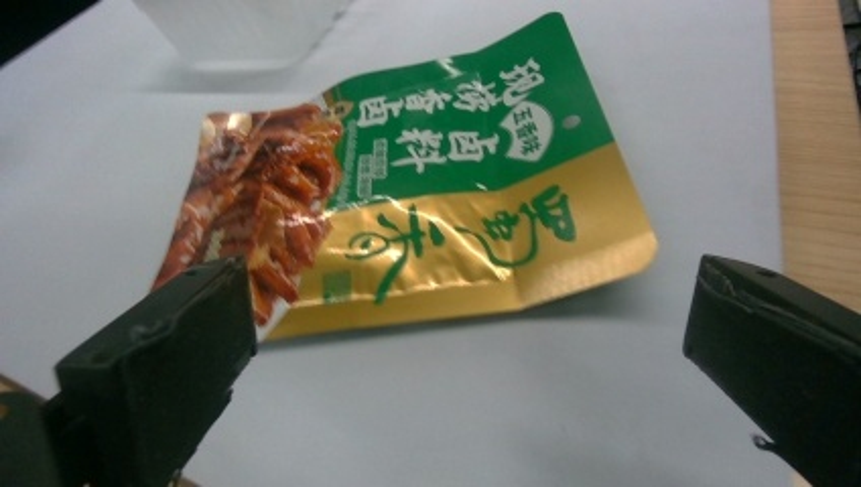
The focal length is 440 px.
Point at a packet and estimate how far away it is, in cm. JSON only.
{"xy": [423, 197], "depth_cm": 20.4}
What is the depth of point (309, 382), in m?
0.180
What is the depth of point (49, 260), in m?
0.265
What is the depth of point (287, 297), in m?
0.194
